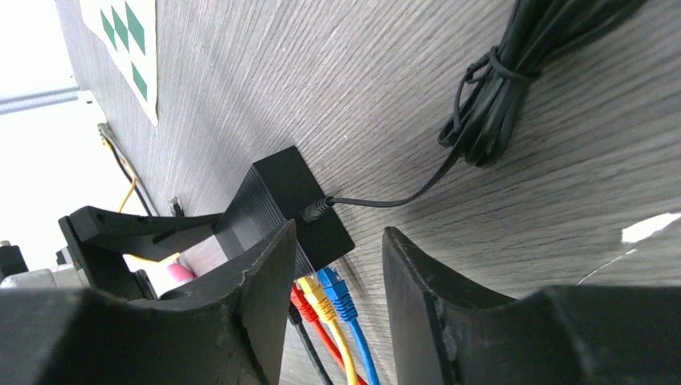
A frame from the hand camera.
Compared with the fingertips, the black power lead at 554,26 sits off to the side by 5.1 cm to the right.
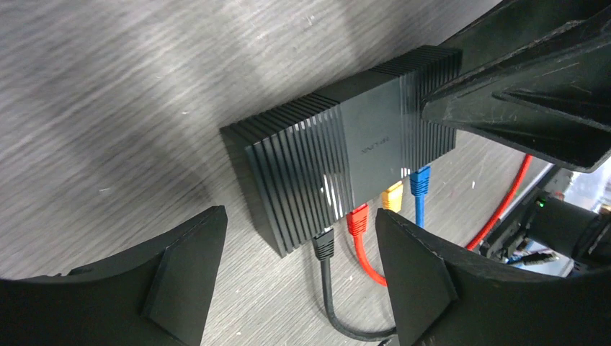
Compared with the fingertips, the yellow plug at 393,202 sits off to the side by 6.7 cm to the right.
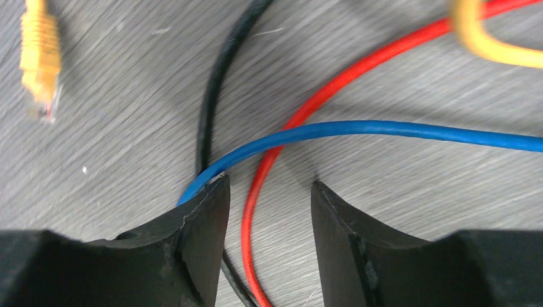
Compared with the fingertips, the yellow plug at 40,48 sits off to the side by 9.3 cm to the left.
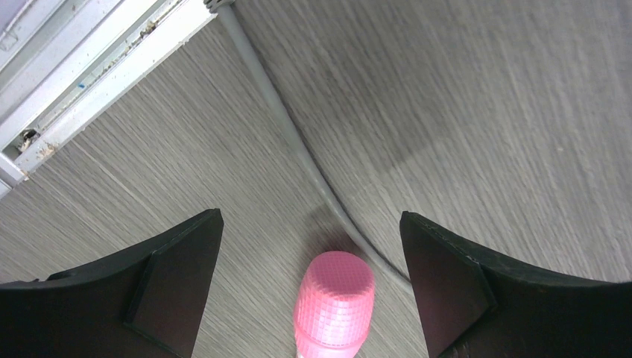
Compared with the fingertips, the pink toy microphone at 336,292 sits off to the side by 1.3 cm to the right.
